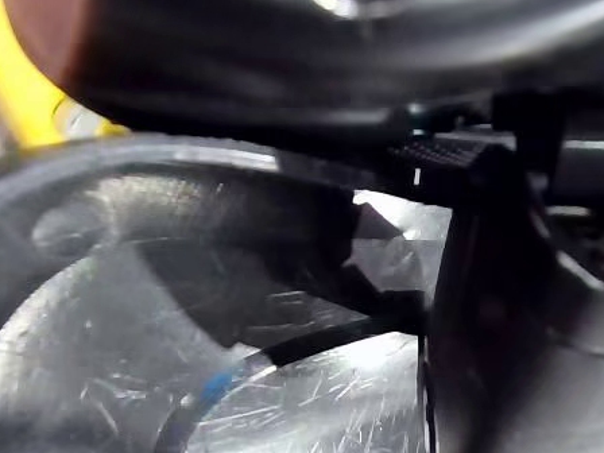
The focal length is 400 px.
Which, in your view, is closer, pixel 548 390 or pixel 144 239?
pixel 548 390

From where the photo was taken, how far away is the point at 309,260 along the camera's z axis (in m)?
0.090

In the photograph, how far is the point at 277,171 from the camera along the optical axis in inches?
2.72

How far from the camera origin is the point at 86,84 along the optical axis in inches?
2.47

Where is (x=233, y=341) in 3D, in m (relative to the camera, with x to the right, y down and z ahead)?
(-0.016, 0.027, 0.095)

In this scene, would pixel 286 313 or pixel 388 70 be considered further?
pixel 286 313

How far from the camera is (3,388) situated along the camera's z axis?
0.074 meters

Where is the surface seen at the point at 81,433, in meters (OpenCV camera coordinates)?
(-0.045, 0.042, 0.085)

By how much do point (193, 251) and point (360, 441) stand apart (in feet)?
0.260

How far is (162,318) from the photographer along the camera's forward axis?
0.287 ft

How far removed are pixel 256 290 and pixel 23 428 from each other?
1.91 inches

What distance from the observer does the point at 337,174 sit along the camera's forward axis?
0.070 meters

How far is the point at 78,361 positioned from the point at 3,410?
0.043 ft

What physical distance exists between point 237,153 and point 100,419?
0.065 m

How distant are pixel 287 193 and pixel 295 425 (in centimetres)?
6.9

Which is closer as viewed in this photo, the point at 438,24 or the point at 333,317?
the point at 438,24

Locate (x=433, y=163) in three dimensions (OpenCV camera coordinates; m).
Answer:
(0.022, -0.010, 0.067)

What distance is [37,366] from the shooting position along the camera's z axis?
7.7 centimetres

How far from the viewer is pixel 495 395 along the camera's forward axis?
0.187 feet

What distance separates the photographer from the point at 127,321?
84mm

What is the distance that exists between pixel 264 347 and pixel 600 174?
0.254ft
